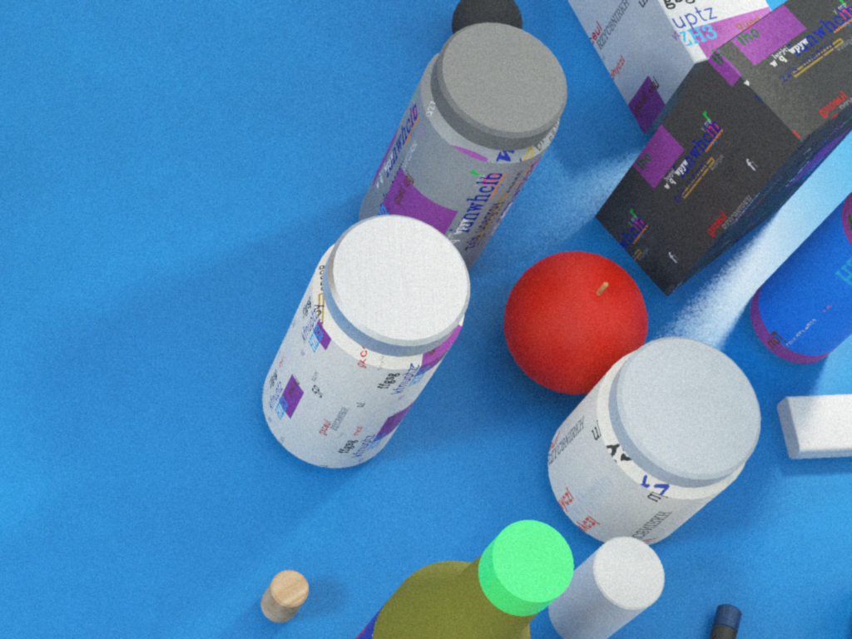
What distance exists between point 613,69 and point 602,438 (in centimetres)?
27.8

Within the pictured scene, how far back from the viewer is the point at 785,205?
1.002 meters

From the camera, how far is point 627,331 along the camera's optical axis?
86.2 cm

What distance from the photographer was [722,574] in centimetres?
88.7

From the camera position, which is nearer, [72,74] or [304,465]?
[304,465]

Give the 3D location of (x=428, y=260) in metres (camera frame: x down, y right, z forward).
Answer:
(-0.026, 0.001, 0.750)

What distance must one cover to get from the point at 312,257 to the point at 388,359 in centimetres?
17.3

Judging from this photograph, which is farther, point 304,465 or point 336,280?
point 304,465

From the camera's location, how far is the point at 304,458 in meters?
0.843

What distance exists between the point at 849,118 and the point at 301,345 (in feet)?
1.012

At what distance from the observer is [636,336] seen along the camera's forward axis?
0.868 meters

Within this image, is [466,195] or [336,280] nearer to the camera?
[336,280]

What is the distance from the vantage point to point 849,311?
89.4cm

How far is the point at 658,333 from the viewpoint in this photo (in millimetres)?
940

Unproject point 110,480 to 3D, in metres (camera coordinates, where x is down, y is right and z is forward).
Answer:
(0.076, -0.150, 0.822)

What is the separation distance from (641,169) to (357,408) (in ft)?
0.739

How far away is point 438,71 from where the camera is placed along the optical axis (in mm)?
788
